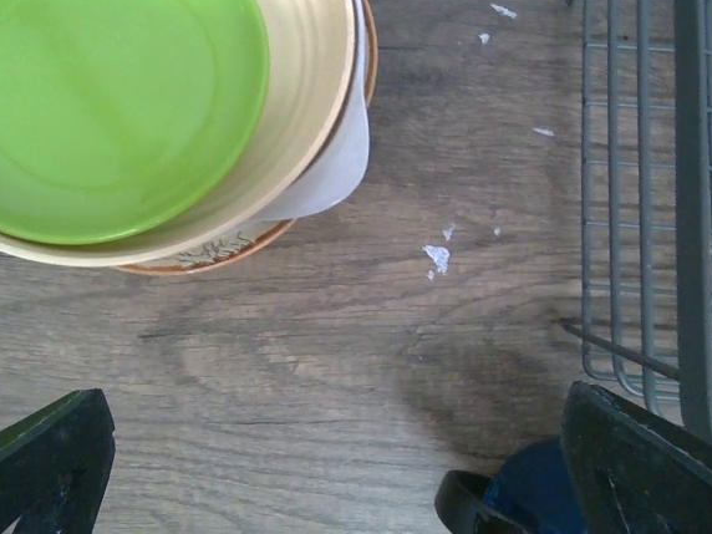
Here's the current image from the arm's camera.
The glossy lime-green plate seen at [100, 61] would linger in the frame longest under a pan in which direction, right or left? left
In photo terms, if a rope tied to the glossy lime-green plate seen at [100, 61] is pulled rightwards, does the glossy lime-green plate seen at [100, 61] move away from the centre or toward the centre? toward the centre
